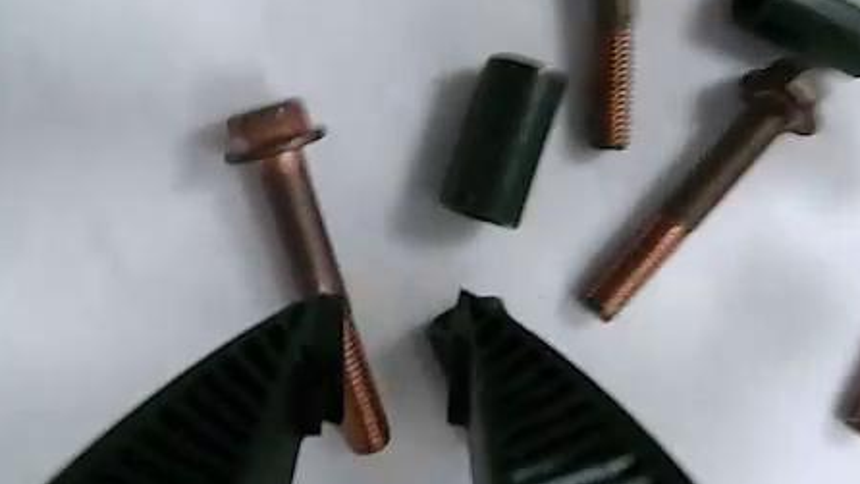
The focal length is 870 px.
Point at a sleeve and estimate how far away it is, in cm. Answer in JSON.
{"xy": [504, 139], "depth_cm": 17.8}
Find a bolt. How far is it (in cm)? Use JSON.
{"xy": [307, 265], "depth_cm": 17.3}
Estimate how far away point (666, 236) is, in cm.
19.4
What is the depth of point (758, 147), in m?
0.20
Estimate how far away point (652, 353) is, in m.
0.20
